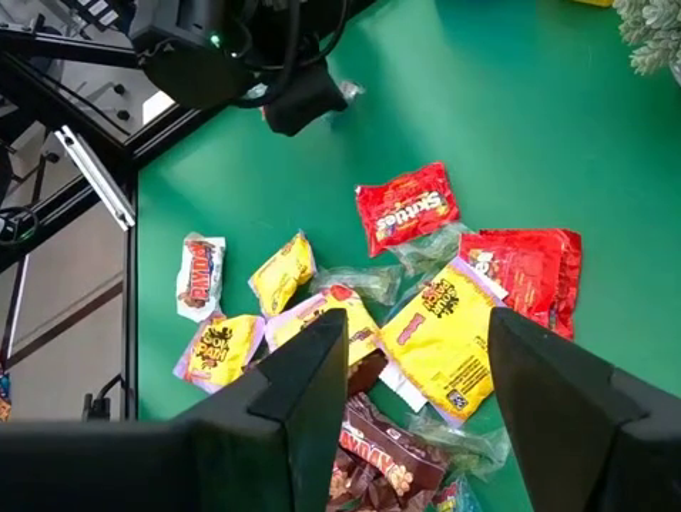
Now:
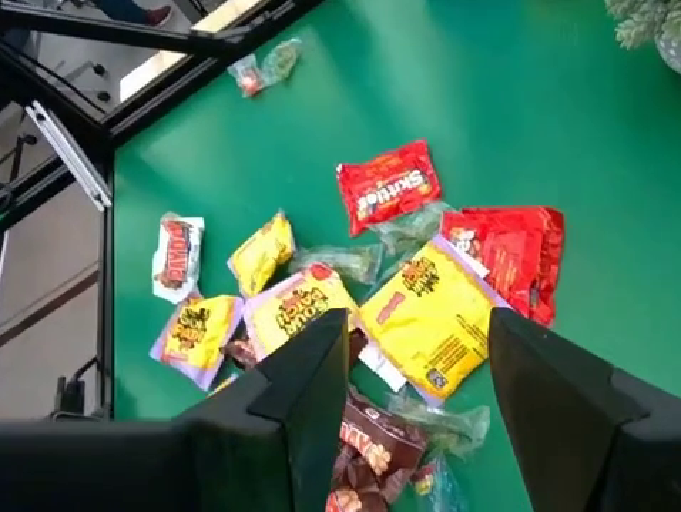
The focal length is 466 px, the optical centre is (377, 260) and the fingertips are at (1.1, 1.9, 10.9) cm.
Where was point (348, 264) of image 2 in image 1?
[368, 285]
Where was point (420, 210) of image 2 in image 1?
[439, 231]
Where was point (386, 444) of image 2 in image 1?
[408, 465]
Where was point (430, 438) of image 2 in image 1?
[452, 459]
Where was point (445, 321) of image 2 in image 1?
[465, 342]
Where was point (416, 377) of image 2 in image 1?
[436, 397]
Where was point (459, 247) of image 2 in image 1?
[478, 268]
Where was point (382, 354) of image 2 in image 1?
[402, 374]
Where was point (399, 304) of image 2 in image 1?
[419, 325]
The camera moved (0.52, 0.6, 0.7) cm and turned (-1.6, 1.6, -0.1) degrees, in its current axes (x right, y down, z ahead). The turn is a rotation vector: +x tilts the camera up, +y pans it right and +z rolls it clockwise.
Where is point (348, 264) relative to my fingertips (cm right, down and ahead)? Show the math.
Match in image 1: (368, 285)
Lens distortion: small
Corrected for the turn = (368, 285) rotated by (1.6, -1.6, 0.1) degrees = (355, 272)
Parallax in y = 272 − 264 = 8 px, too small to triangulate
Depth ≈ 35.6 cm
Right of the camera = (x − centre x) × depth ÷ focal length = (348 − 377) × 35.6 ÷ 466 = -2.2 cm
Down from the camera = (y − centre y) × depth ÷ focal length = (264 − 260) × 35.6 ÷ 466 = 0.3 cm
Offset = (right, down, depth) − fingertips = (-2.2, 0.3, 35.6) − (1.1, 1.9, 10.9) = (-3.3, -1.6, 24.7) cm
Between the fingers? no
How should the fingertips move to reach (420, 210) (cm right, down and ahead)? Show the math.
Match in image 1: (439, 231)
Lens distortion: small
Corrected for the turn = (439, 231) rotated by (1.6, -1.6, 0.1) degrees = (426, 218)
Parallax in y = 218 − 210 = 8 px, too small to triangulate
Depth ≈ 36.0 cm
Right of the camera = (x − centre x) × depth ÷ focal length = (420 − 377) × 36.0 ÷ 466 = 3.3 cm
Down from the camera = (y − centre y) × depth ÷ focal length = (210 − 260) × 36.0 ÷ 466 = -3.9 cm
Offset = (right, down, depth) − fingertips = (3.3, -3.9, 36.0) − (1.1, 1.9, 10.9) = (2.2, -5.8, 25.1) cm
Between the fingers? no
